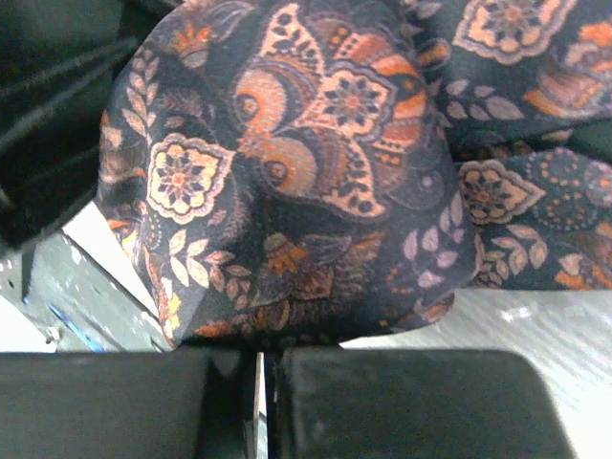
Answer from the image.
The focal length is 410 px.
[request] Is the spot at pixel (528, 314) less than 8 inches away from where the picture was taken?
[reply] Yes
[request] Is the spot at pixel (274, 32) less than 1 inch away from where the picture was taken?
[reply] No
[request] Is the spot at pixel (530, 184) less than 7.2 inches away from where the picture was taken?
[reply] Yes
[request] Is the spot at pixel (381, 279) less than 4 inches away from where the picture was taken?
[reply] Yes
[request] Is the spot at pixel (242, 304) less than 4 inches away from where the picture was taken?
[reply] Yes
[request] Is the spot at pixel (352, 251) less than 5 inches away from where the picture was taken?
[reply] Yes
